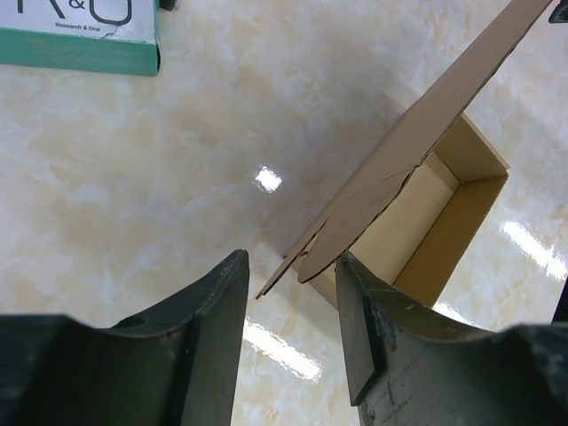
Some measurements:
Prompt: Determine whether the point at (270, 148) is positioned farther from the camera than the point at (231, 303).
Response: Yes.

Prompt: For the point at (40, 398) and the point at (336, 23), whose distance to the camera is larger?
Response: The point at (336, 23).

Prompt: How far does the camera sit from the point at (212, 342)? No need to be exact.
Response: 8 cm.

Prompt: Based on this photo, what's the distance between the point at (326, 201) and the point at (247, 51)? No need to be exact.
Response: 14 cm.

